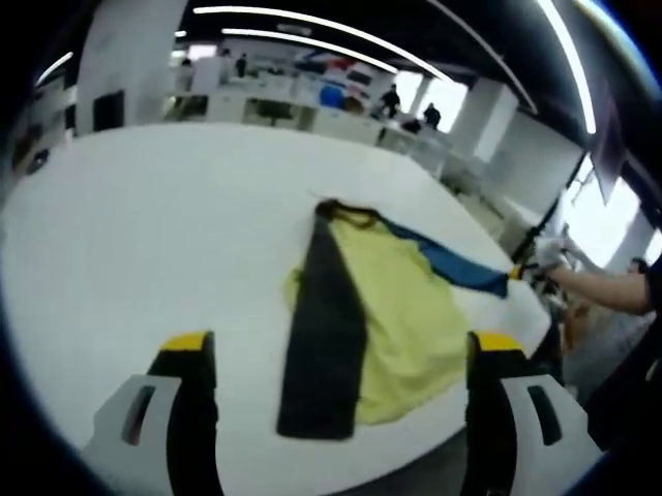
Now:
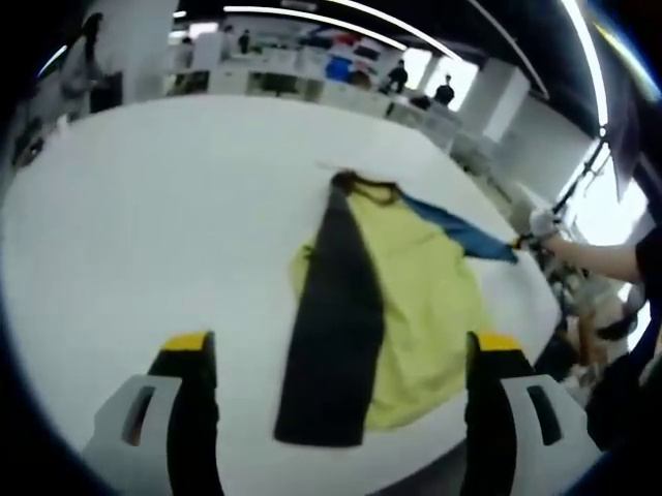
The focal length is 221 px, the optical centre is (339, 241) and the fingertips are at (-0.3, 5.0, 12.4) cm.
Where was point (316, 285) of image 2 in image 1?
[306, 303]
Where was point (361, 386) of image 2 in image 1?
[349, 386]
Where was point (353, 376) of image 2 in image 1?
[342, 377]
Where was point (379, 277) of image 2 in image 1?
[359, 293]
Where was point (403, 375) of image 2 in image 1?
[387, 376]
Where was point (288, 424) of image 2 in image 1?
[287, 419]
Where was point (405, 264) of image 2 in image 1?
[384, 280]
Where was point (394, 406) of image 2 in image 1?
[380, 404]
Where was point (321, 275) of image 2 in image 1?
[310, 294]
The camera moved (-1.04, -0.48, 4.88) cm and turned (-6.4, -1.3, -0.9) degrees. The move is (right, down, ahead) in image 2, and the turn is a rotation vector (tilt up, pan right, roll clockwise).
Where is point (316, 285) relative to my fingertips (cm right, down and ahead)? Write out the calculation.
In image 1: (306, 303)
Lens distortion: small
With the camera's turn undone = (306, 303) rotated by (6.4, 1.3, 0.9) degrees = (311, 276)
Shift in y = 276 − 285 = -9 px, too small to triangulate
Depth by eye ≈ 26.2 cm
Right of the camera = (x − centre x) × depth ÷ focal length = (316 − 339) × 26.2 ÷ 221 = -2.7 cm
Down from the camera = (y − centre y) × depth ÷ focal length = (285 − 241) × 26.2 ÷ 221 = 5.2 cm
From the fingertips = (right, down, depth) − fingertips = (-2.7, 5.2, 26.2) − (-0.3, 5.0, 12.4) = (-2.4, 0.2, 13.8) cm
Between the fingers? no
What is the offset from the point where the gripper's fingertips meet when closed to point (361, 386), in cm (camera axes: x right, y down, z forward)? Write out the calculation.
In image 1: (349, 386)
Lens distortion: significant, but it mostly cancels in the depth
With the camera's turn undone = (349, 386) rotated by (6.4, 1.3, 0.9) degrees = (351, 353)
Shift in y = 353 − 386 = -33 px
Pixels from centre = 353 − 241 = 112 px
Depth = (focal length × move down − pixels from centre × move ahead) ÷ shift = (221 × (-0.48) − 112 × 4.88) ÷ (-33) = (-106.08 − 546.56) ÷ (-33) = -652.64 ÷ (-33) = 19.8 cm
Right of the camera ≈ 2.4 cm
Down from the camera ≈ 15.6 cm
From the fingertips = (right, down, depth) − fingertips = (2.4, 15.6, 19.8) − (-0.3, 5.0, 12.4) = (2.7, 10.6, 7.4) cm
Between the fingers? no
